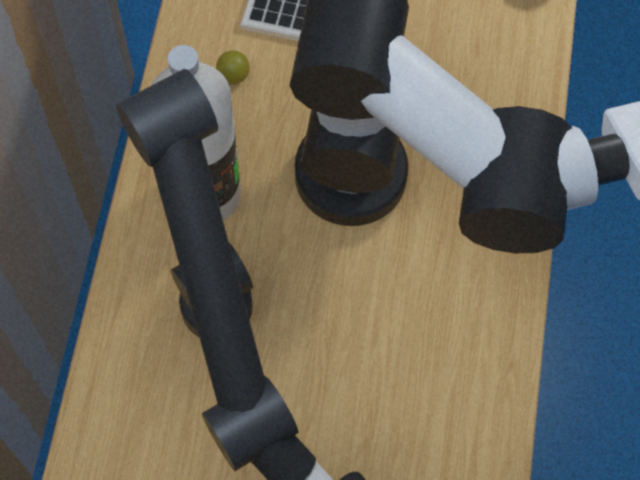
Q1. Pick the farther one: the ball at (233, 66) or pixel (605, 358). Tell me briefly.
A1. I'd go with pixel (605, 358).

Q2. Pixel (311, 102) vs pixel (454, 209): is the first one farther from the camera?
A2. No

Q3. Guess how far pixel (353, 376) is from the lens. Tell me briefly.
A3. Estimated at 148 centimetres.

